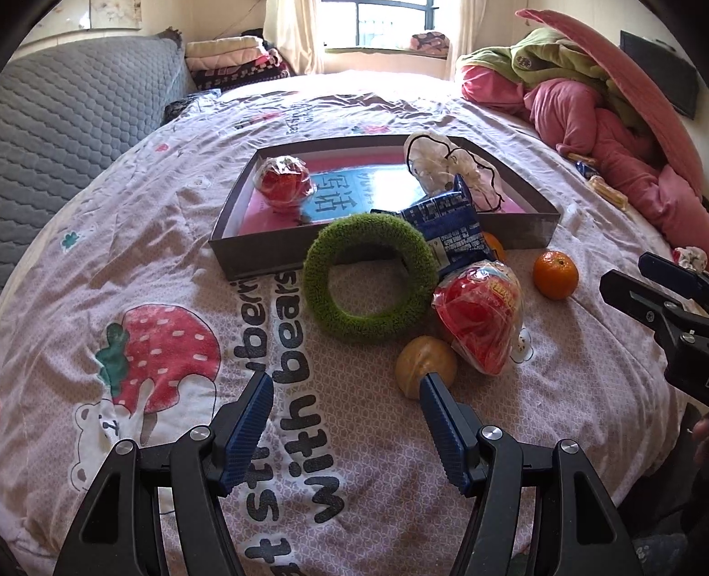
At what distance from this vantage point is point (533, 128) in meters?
0.65

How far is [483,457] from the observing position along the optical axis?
0.214ft

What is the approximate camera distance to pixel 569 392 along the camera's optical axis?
133 mm

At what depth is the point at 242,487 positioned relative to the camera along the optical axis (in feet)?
0.34

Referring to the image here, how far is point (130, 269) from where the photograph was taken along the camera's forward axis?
0.23m

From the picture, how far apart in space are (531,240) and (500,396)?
0.16 m

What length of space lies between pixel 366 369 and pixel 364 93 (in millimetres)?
810

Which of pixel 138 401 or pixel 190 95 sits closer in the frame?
pixel 138 401

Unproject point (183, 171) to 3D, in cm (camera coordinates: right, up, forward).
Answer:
(-26.5, 18.7, 35.4)

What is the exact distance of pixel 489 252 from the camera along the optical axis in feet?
0.55

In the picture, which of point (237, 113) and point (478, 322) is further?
point (237, 113)

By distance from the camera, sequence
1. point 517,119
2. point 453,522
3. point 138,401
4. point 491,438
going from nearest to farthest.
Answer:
point 491,438, point 453,522, point 138,401, point 517,119

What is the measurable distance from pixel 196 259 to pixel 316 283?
0.488 ft

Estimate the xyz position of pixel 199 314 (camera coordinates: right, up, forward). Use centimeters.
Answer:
(-10.5, -1.7, 16.9)

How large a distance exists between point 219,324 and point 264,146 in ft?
1.22

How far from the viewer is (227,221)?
224 millimetres

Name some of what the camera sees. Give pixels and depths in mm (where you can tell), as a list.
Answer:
- yellowish round fruit [423, 363]: 134 mm
- smaller wrapped red egg [283, 184]: 225 mm
- bedspread [363, 447]: 123 mm
- shallow grey box [262, 261]: 205 mm
- fuzzy green ring [369, 278]
- blue snack packet [453, 224]: 164 mm

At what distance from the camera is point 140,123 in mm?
709
